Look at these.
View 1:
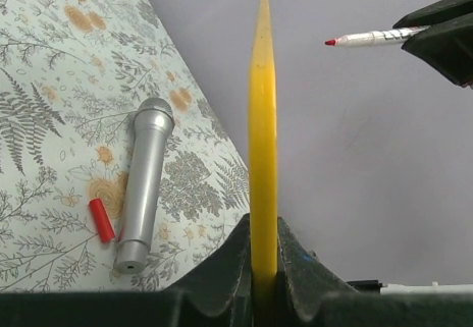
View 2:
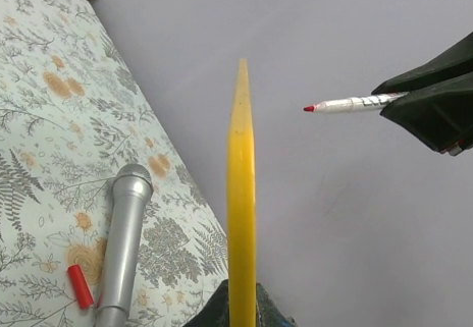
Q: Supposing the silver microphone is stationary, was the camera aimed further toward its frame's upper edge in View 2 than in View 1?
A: yes
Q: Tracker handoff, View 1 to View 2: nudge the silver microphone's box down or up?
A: down
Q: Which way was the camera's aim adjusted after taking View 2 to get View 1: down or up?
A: down
